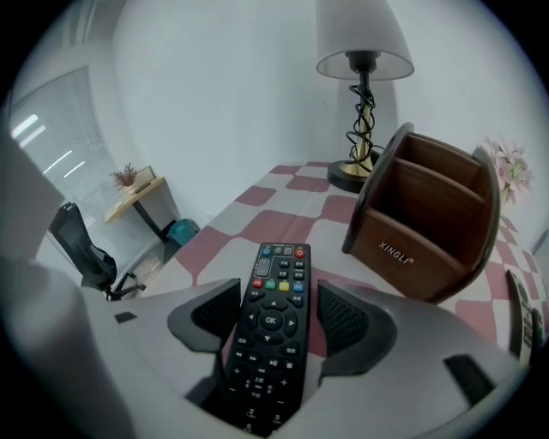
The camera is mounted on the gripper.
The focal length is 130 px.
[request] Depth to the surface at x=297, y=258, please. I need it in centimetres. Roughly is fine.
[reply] 12 centimetres, roughly.
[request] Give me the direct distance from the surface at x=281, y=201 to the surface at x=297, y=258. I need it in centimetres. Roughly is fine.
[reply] 12 centimetres or so.
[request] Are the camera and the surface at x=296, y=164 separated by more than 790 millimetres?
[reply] No
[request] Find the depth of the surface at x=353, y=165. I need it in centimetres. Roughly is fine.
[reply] It's about 21 centimetres away.
